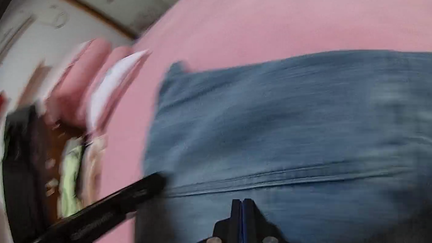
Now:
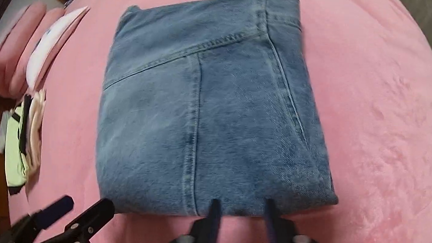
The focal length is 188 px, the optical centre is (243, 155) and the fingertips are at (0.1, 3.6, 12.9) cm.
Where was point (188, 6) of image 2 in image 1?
[251, 73]
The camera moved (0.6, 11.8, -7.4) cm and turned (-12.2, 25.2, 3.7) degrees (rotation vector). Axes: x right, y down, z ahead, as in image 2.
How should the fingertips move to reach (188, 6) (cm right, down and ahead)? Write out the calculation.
Same point in image 1: (251, 73)
Lens distortion: too large to triangulate
Depth by eye: about 18.3 cm
Right of the camera: about -7.3 cm
Down from the camera: about -19.8 cm
From the fingertips = (right, down, depth) - fingertips = (-7.3, -19.8, 18.3) - (0.1, 3.6, 12.9) = (-7.4, -23.4, 5.4) cm
Between the fingers? no
